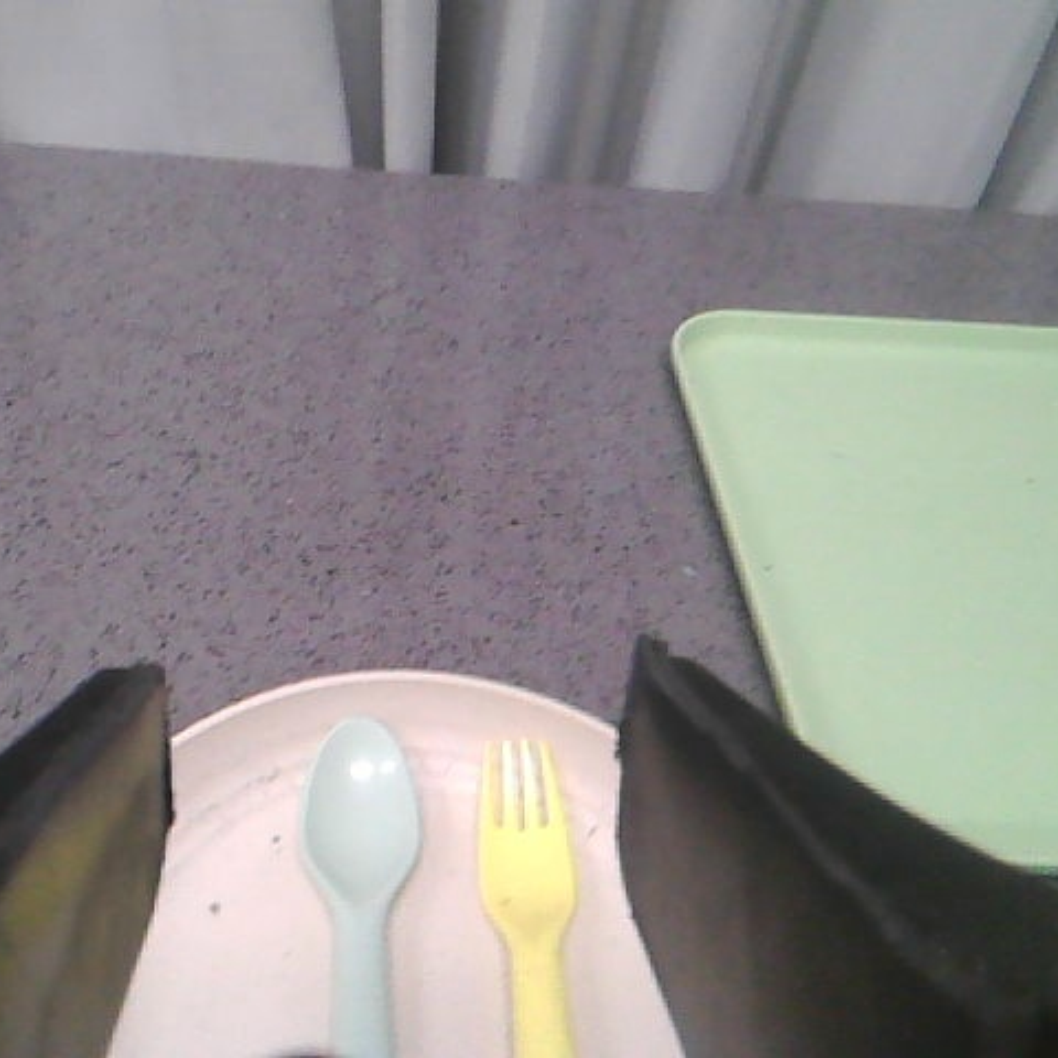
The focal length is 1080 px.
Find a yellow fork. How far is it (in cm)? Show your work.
Location: (525, 884)
Edge pixels: (481, 898), (578, 898)
Span in pixels = 578 - 481 = 97 px
Physical span ≈ 2.6 cm
Depth = focal length * physical span / span in pixels = 1080 * 2.6 / 97 = 28.9 cm
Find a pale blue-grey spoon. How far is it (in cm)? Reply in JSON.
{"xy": [355, 847], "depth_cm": 29.4}
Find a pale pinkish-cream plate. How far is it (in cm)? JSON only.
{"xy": [261, 847], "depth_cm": 30.1}
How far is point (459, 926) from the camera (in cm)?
29.0
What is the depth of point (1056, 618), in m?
0.373
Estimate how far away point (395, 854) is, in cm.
29.4
